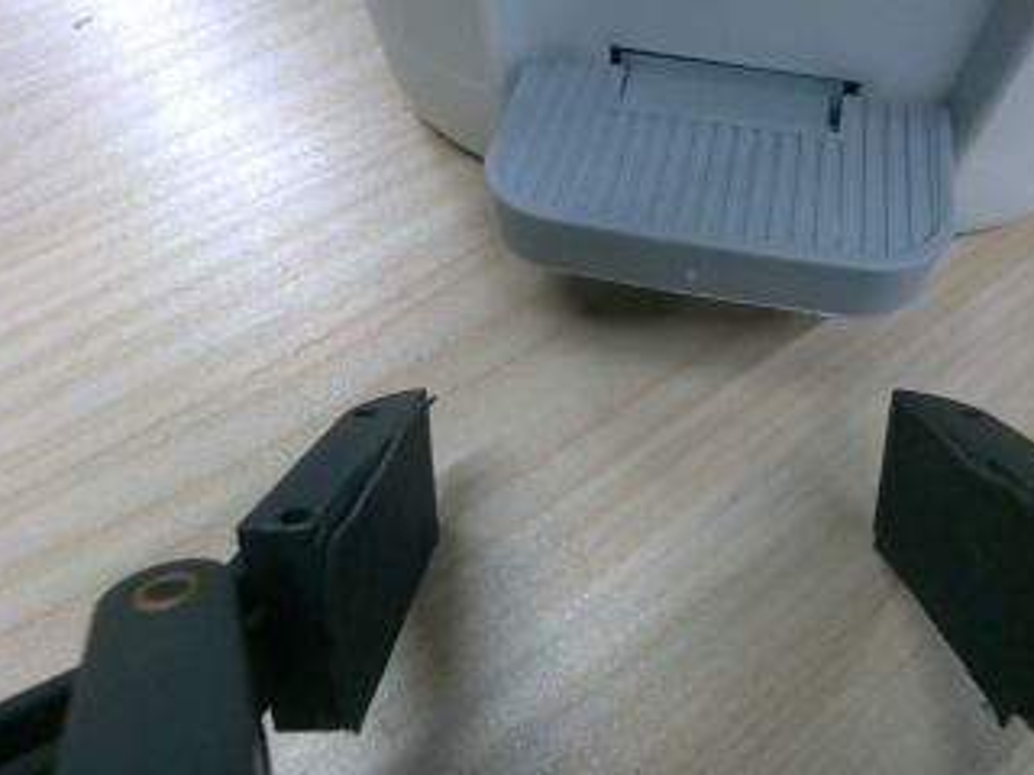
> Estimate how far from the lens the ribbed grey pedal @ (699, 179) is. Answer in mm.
104 millimetres
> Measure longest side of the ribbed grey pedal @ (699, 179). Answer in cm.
6.9 centimetres
